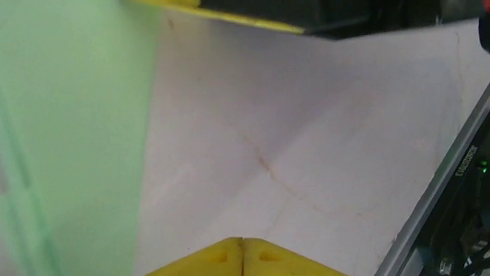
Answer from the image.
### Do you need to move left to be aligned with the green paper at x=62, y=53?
yes

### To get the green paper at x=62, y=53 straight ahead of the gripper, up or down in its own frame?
up

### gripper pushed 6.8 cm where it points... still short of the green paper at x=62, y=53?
no

